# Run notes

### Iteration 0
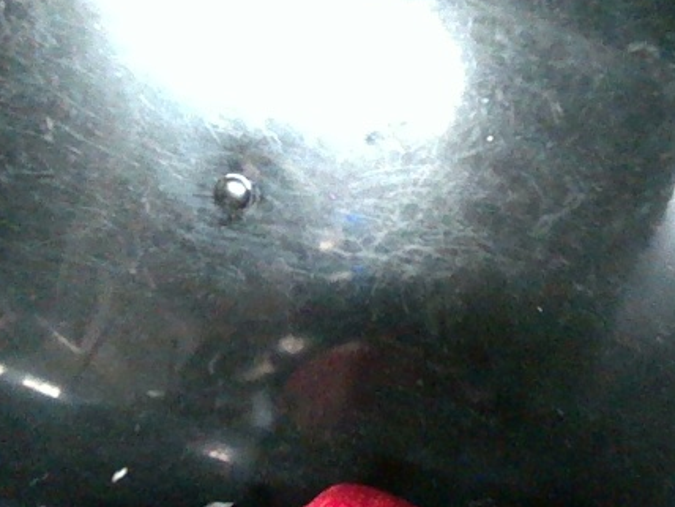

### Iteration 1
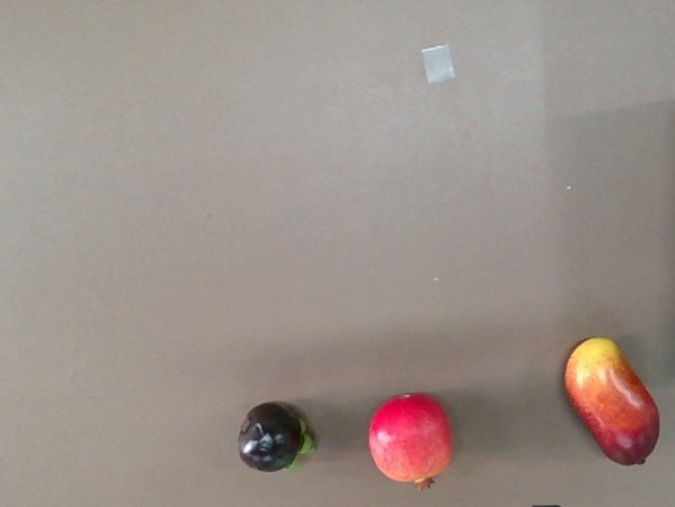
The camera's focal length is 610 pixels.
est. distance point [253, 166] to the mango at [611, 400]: 15.1 in.
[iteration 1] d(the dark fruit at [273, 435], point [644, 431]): 12.9 in.
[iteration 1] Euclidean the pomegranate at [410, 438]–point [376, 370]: 3.3 in.
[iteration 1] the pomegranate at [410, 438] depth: 20.4 in.
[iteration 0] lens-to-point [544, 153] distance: 6.2 in.
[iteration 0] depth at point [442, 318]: 6.4 in.
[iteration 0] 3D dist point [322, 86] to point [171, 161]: 1.7 in.
